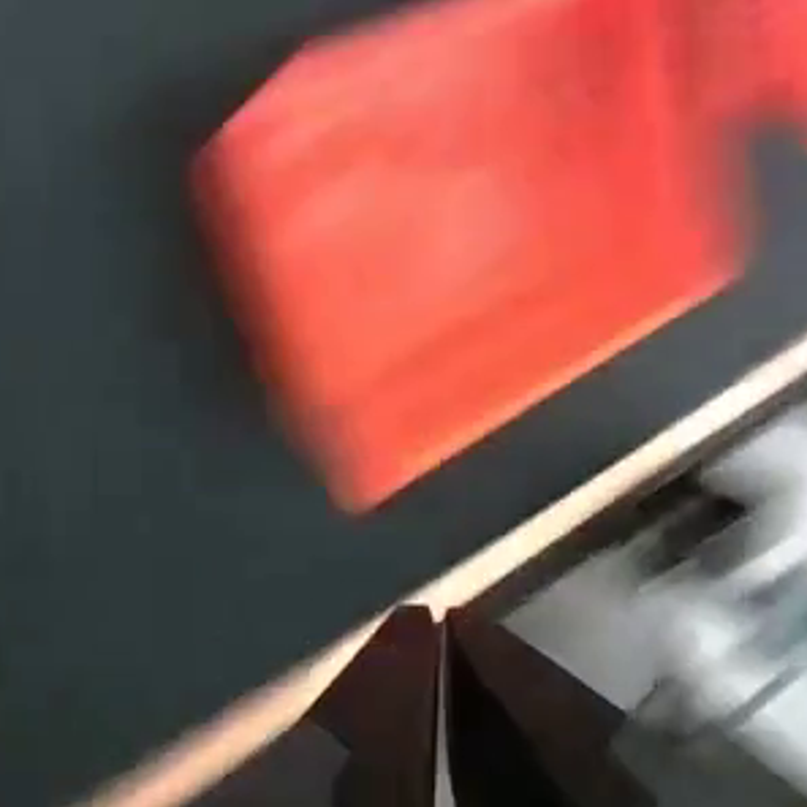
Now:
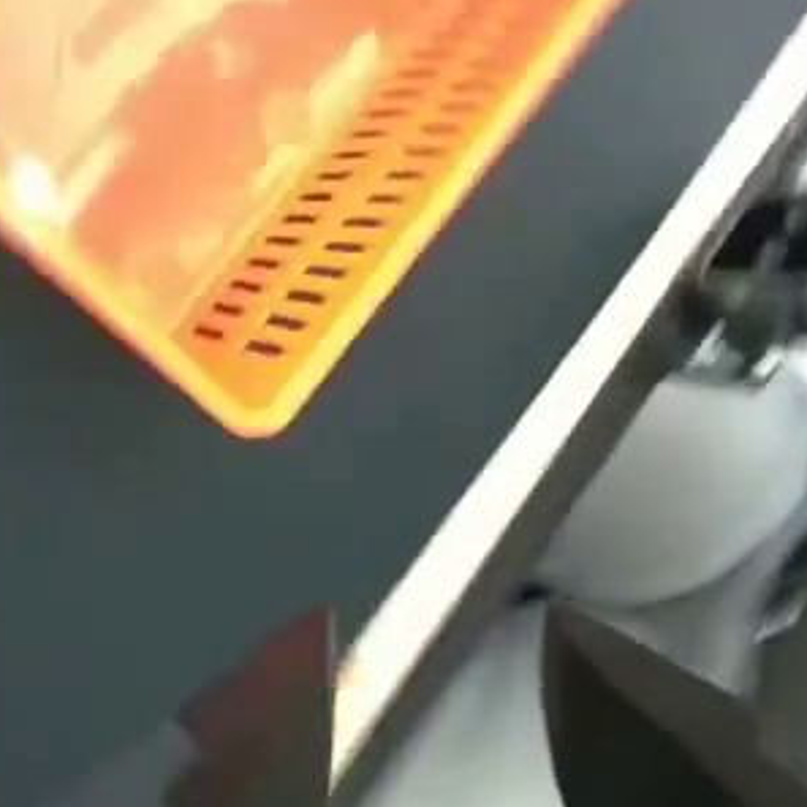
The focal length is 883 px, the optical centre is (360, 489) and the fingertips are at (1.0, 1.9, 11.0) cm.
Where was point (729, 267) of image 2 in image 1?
[644, 516]
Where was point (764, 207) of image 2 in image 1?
[681, 485]
